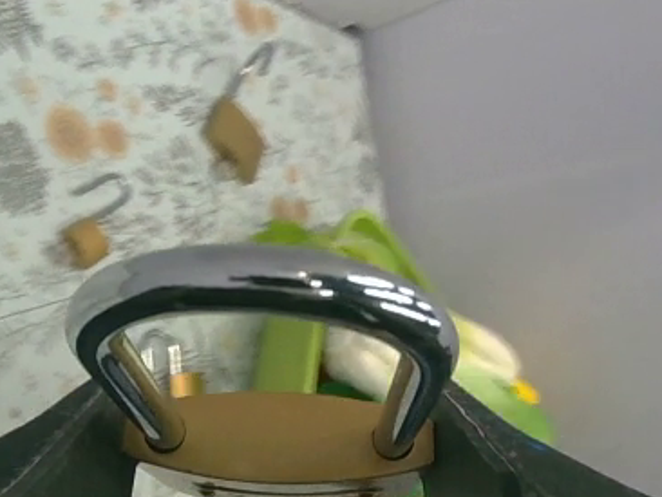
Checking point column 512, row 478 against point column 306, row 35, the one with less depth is point column 512, row 478.
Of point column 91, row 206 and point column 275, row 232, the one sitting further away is point column 275, row 232.
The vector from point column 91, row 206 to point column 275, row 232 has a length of 169 mm.
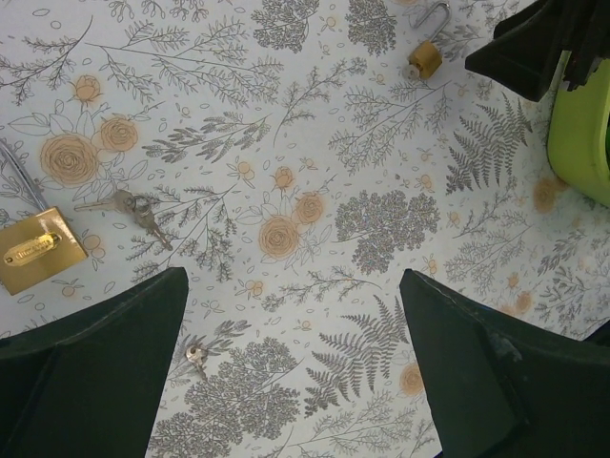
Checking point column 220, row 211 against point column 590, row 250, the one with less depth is point column 220, row 211.
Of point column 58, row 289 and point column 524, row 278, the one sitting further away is point column 524, row 278.
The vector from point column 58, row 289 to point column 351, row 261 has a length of 261 mm.
